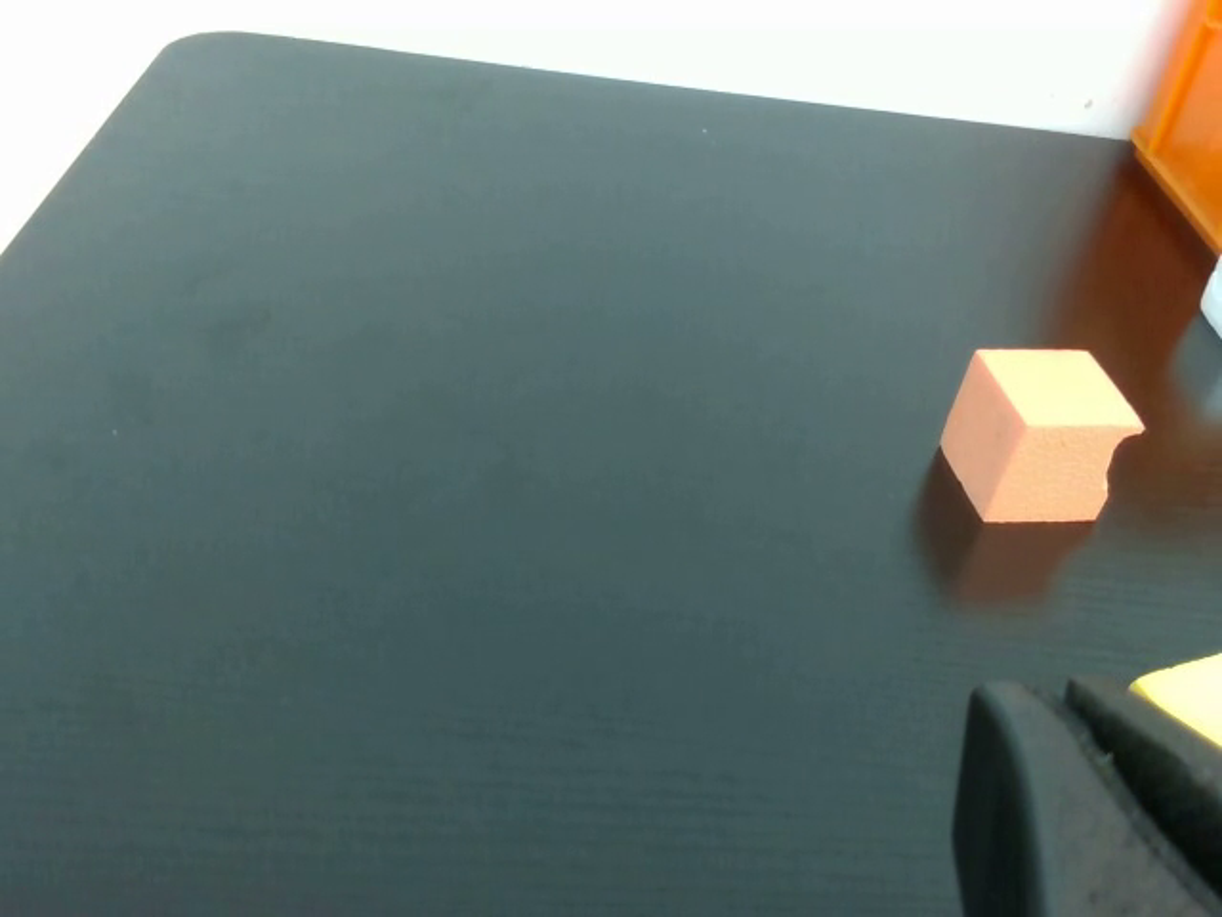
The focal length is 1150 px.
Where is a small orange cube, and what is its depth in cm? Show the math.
Position in the image: (1037, 432)
Endpoints: (942, 436), (1131, 436)
Span in the image = 1131 − 942 = 189 px
Real span ≈ 5.5 cm
Depth = focal length × real span / span in the image = 1150 × 5.5 / 189 = 33.5 cm
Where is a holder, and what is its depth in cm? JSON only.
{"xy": [1188, 127], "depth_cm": 53.3}
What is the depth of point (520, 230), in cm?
45.1
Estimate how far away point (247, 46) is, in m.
0.554
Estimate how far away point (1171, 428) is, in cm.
39.6
